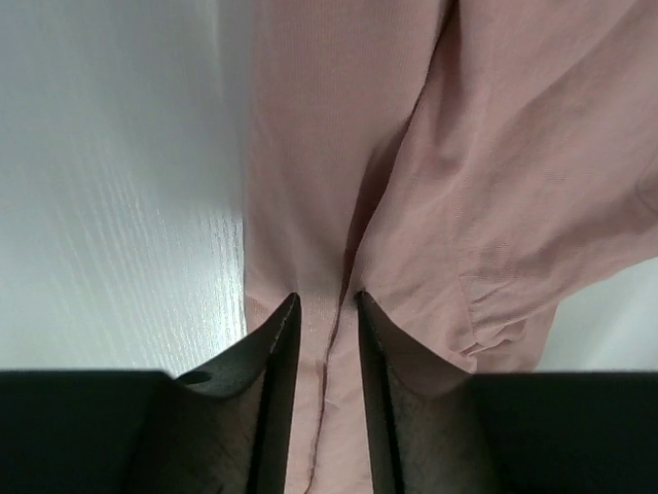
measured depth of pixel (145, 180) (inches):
4.9
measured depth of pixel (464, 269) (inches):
6.6
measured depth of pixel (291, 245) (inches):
5.7
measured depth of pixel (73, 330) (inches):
6.0
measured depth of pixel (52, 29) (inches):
3.8
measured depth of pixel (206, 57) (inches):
4.2
